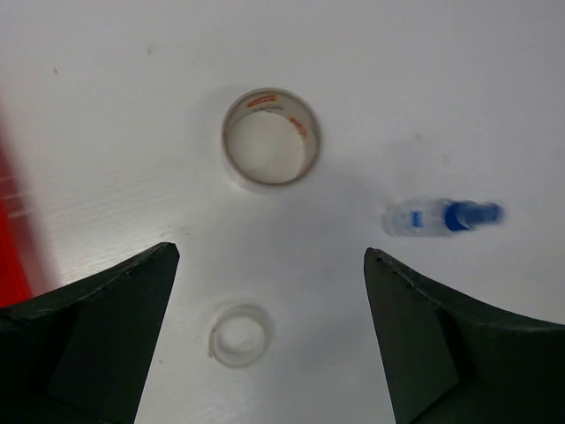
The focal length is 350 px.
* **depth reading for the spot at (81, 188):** 302 millimeters
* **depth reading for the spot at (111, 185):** 307 millimeters
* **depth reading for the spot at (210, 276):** 318 millimeters
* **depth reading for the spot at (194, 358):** 310 millimeters
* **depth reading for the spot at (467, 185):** 377 millimeters
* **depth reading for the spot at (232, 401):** 313 millimeters
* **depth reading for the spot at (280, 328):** 326 millimeters
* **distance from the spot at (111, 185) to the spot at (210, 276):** 119 millimeters
